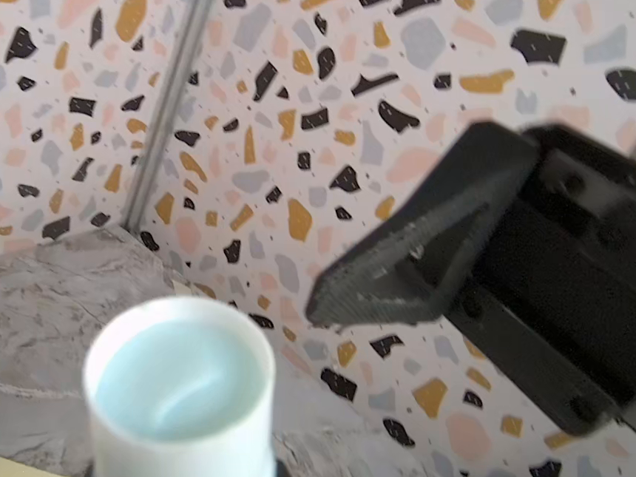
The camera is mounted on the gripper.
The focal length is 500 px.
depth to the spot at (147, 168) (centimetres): 82.2
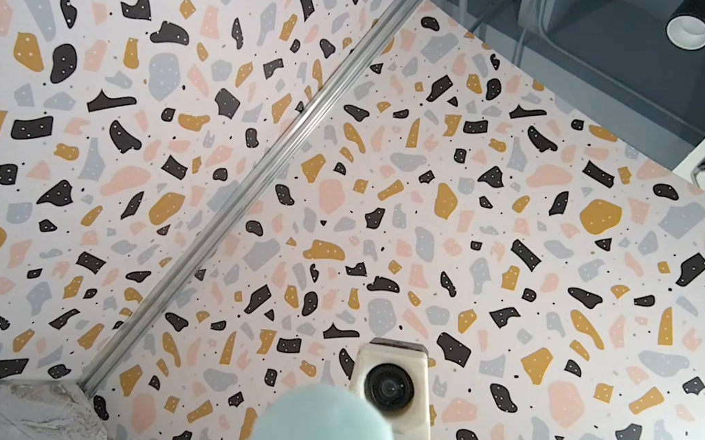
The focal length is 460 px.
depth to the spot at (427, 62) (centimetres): 89.9
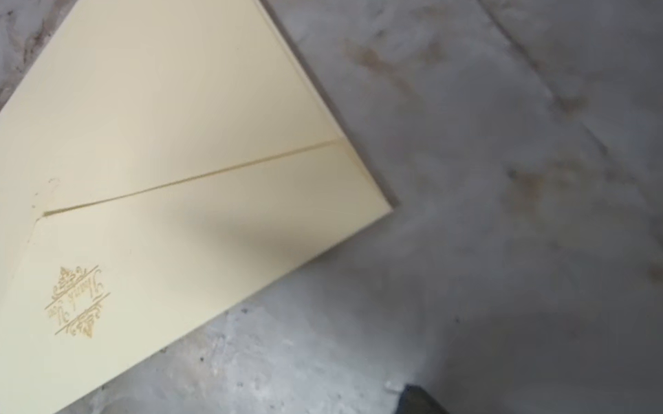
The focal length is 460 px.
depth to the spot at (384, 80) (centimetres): 10.9
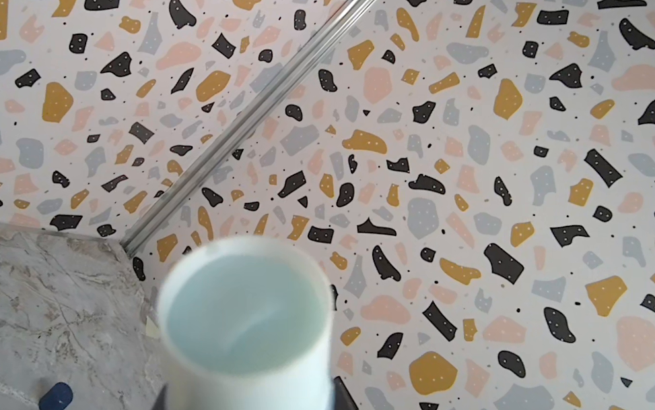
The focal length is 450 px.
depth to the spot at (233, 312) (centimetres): 6.2
